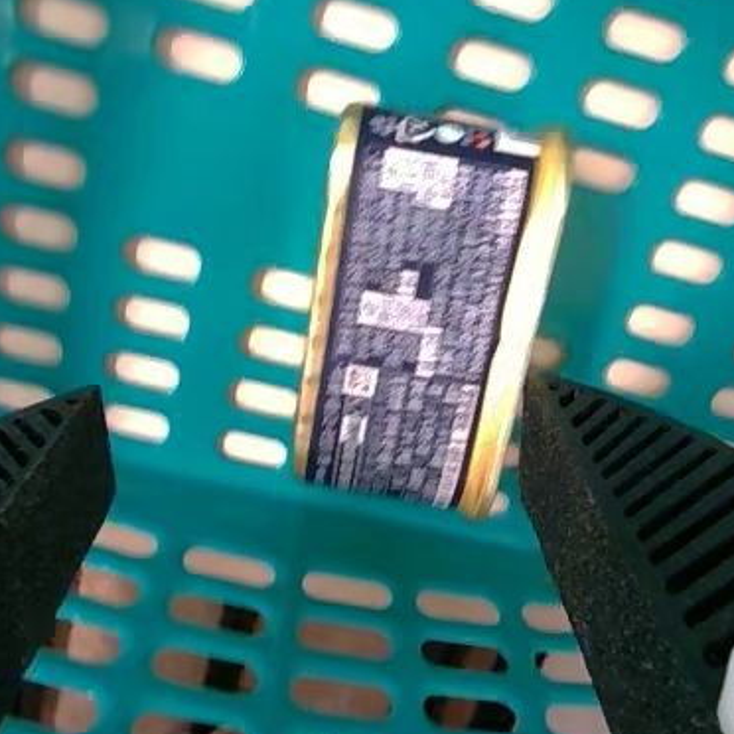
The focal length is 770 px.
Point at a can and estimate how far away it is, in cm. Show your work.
Location: (442, 216)
Edge pixels: (405, 498), (456, 123)
Size in the image = √((456 - 405)² + (498 - 123)²) = 378 px
Actual size ≈ 8.8 cm
Distance from the camera = focal length × actual size / size in the image = 770 × 8.8 / 378 = 17.9 cm
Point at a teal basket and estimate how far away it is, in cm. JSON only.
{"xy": [36, 146], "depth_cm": 20.8}
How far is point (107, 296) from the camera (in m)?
0.224
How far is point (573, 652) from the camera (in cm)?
22.8
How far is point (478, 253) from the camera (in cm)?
16.9
